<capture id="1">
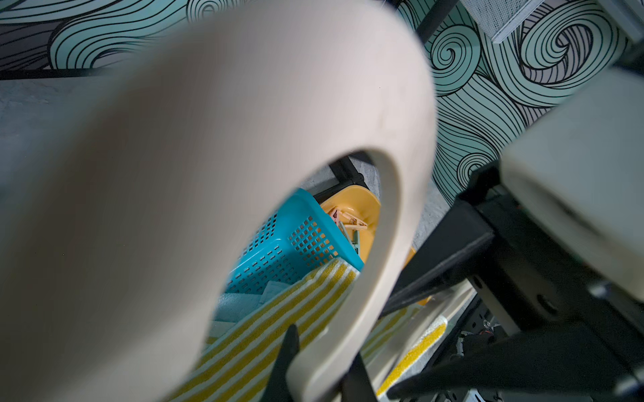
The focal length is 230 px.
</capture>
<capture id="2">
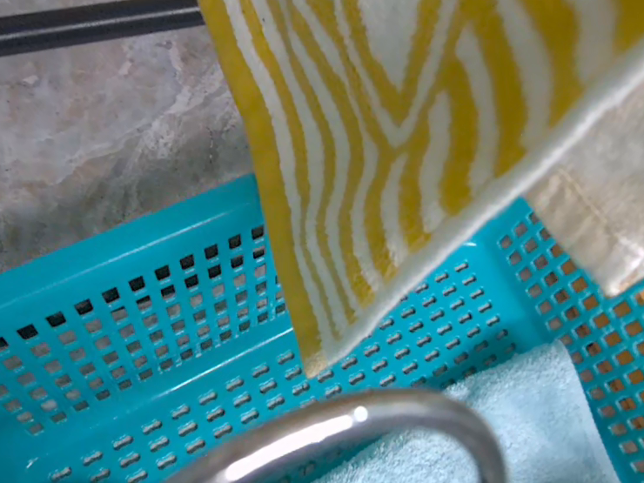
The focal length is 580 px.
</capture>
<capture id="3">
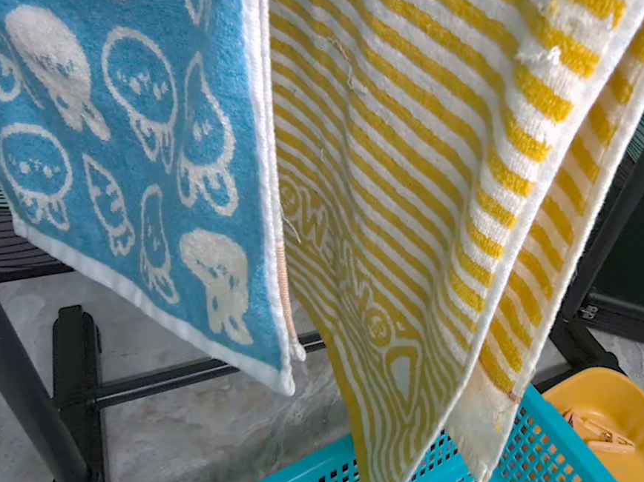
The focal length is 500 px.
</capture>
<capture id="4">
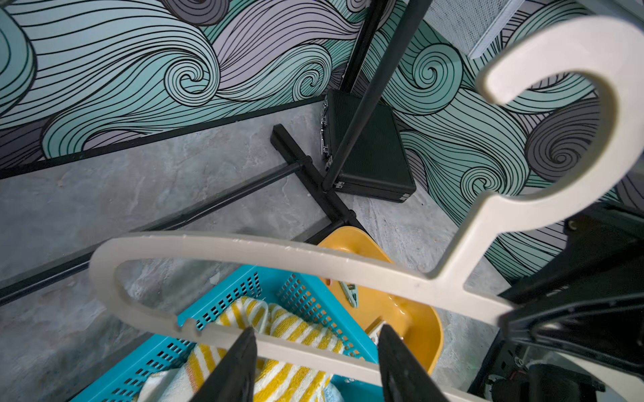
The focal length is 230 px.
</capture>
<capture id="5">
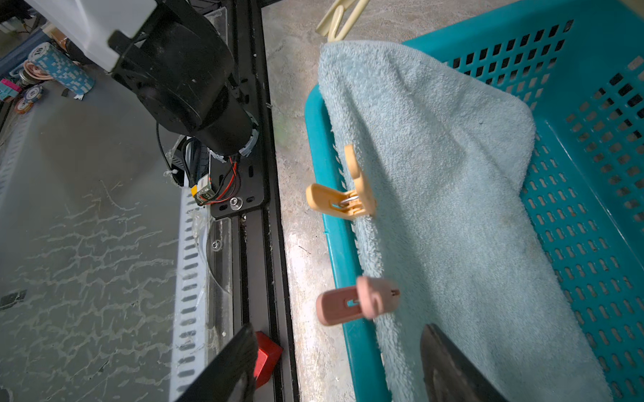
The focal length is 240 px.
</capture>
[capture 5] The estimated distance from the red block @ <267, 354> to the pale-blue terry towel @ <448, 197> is 195mm.
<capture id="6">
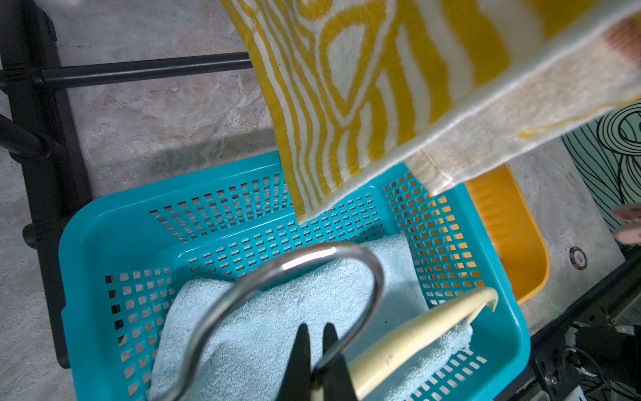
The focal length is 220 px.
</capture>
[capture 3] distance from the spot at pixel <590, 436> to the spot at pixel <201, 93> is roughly 542mm
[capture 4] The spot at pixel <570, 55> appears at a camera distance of 78mm.
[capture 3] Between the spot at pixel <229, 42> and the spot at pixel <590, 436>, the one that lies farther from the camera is the spot at pixel <590, 436>.
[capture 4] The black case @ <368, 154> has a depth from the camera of 541mm.
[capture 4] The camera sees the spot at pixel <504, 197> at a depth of 103mm.
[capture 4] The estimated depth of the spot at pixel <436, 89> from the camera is 578mm.
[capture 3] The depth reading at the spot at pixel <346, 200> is 333mm.
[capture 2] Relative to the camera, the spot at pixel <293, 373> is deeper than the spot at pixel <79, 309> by 75mm.
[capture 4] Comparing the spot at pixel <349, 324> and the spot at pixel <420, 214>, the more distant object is the spot at pixel <420, 214>.
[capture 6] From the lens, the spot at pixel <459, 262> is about 261mm away.
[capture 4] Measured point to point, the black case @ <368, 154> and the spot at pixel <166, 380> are 512mm apart.
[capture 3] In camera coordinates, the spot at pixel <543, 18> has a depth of 152mm.
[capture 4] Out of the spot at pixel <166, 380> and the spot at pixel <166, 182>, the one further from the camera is the spot at pixel <166, 182>.
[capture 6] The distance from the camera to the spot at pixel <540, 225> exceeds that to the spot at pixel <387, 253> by 132mm.
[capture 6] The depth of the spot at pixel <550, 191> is 447mm.
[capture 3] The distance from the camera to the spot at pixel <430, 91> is 222mm.
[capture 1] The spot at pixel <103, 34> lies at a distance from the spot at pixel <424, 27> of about 524mm.
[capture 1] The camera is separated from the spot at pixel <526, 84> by 502mm.
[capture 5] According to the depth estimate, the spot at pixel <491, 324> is 162mm from the camera.
